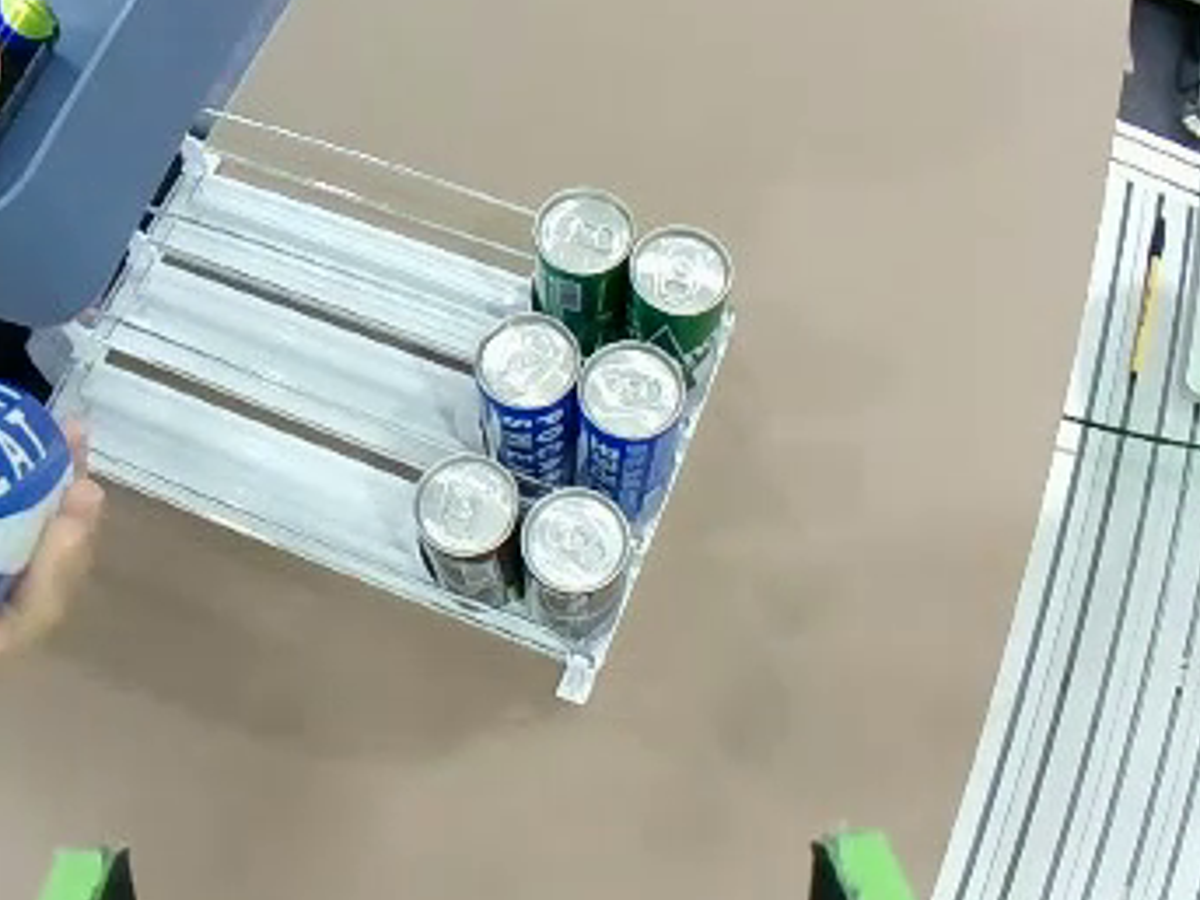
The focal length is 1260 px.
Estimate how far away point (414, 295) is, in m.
0.775
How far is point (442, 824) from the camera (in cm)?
67.0
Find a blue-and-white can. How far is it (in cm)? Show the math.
Location: (631, 383)
Endpoints: (584, 430), (678, 433)
Apparent size = sqrt((678 - 584)**2 + (433 - 430)**2) = 94 px
Physical size ~ 4.5 cm
Depth = focal length * physical size / apparent size = 1260 * 4.5 / 94 = 60.3 cm
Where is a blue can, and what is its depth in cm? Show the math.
Location: (530, 358)
Endpoints: (484, 402), (575, 402)
Apparent size = 575 - 484 = 91 px
Physical size ~ 4.3 cm
Depth = focal length * physical size / apparent size = 1260 * 4.3 / 91 = 59.5 cm
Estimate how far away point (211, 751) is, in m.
0.691
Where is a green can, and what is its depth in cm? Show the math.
Location: (586, 232)
Endpoints: (537, 271), (627, 271)
Apparent size = 627 - 537 = 90 px
Physical size ~ 4.6 cm
Depth = focal length * physical size / apparent size = 1260 * 4.6 / 90 = 64.4 cm
